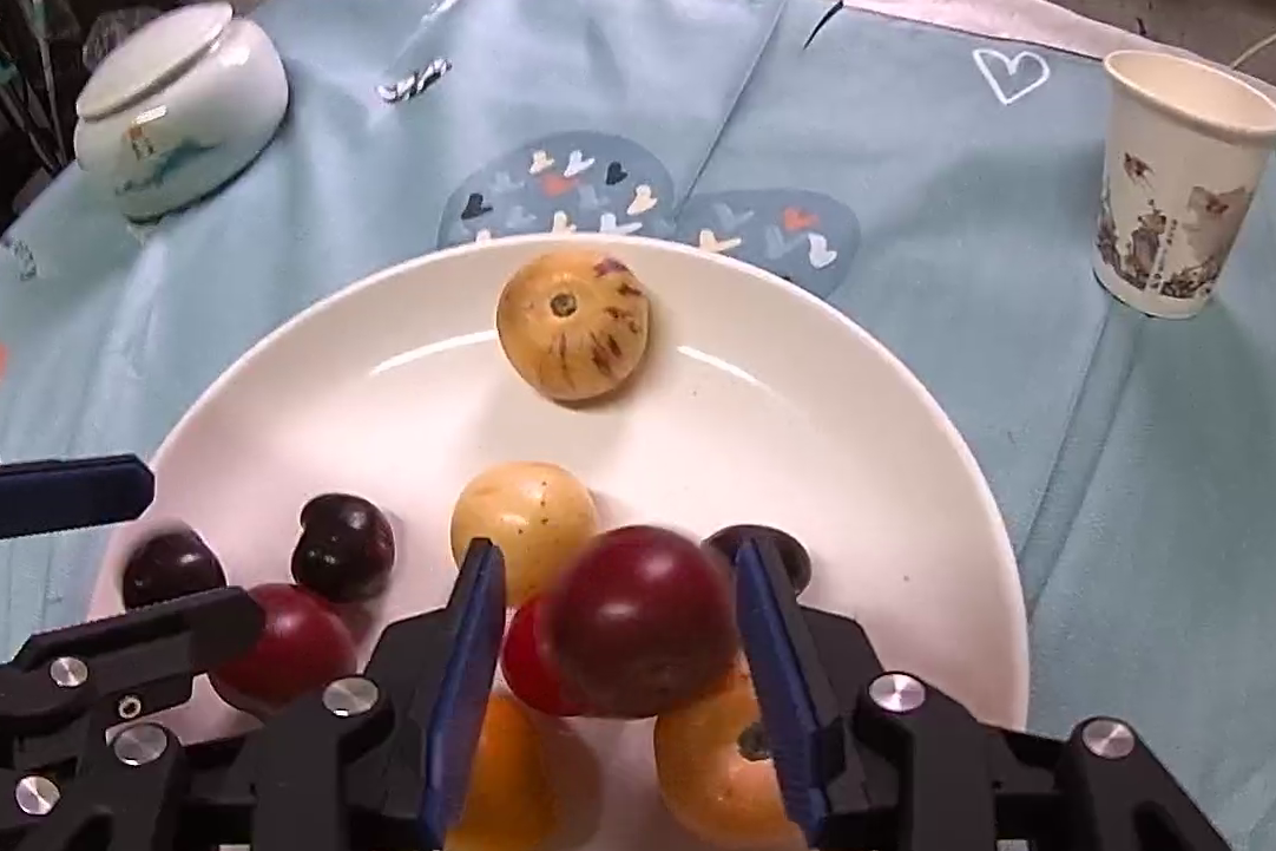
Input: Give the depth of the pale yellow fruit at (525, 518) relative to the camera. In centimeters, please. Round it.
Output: The depth of the pale yellow fruit at (525, 518) is 17 centimeters.
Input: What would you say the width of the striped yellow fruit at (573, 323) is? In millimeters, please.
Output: The breadth of the striped yellow fruit at (573, 323) is about 47 millimeters.
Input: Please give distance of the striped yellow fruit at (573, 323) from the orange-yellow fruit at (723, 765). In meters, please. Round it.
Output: The straight-line distance between the striped yellow fruit at (573, 323) and the orange-yellow fruit at (723, 765) is 0.12 meters.
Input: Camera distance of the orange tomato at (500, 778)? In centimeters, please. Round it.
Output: Relative to the camera, the orange tomato at (500, 778) sits at a depth of 13 centimeters.
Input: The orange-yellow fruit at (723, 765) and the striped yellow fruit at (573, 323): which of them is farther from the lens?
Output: Ranking the orange-yellow fruit at (723, 765) and the striped yellow fruit at (573, 323) by depth, the farther comes out as the striped yellow fruit.
